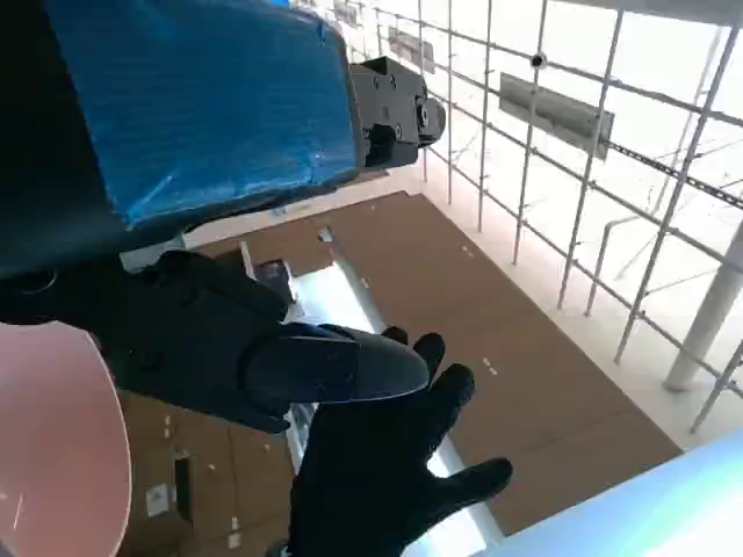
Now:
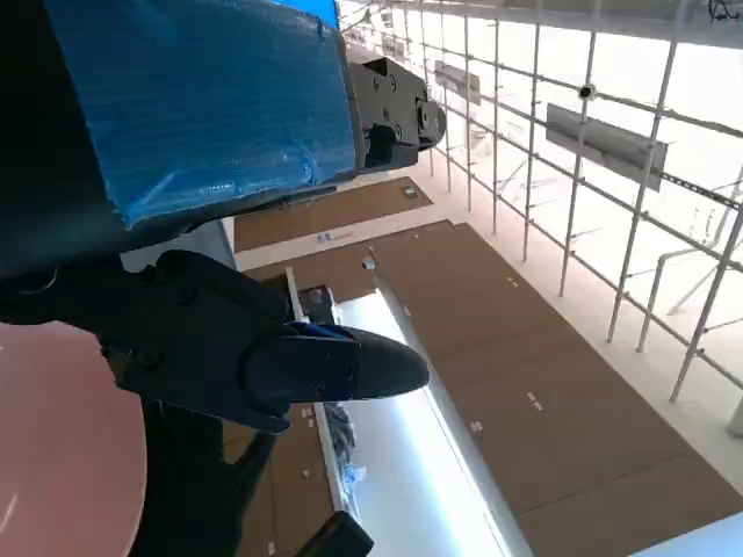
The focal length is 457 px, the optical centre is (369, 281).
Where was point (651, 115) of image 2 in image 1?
[599, 85]
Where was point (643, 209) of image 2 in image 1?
[591, 178]
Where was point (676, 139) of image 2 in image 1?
[621, 109]
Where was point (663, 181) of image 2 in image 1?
[609, 150]
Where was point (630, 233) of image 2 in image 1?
[579, 202]
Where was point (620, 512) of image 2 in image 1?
[569, 466]
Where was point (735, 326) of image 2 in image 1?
[673, 289]
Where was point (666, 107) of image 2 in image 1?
[613, 77]
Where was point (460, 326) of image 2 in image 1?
[417, 297]
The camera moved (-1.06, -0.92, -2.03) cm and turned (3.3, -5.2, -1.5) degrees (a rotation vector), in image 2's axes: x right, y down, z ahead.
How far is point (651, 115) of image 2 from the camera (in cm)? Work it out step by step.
In image 1: (599, 85)
Lens distortion: small
Corrected for the turn = (599, 85) rotated by (-3.3, 5.2, 1.5) degrees = (652, 113)
Parallax in y = 113 - 115 = -2 px, too small to triangulate
Depth by eye: about 302.4 cm
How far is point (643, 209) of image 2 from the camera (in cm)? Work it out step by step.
In image 1: (591, 178)
Lens distortion: small
Corrected for the turn = (591, 178) rotated by (-3.3, 5.2, 1.5) degrees = (644, 207)
Parallax in y = 207 - 209 = -2 px, too small to triangulate
Depth by eye: about 318.6 cm
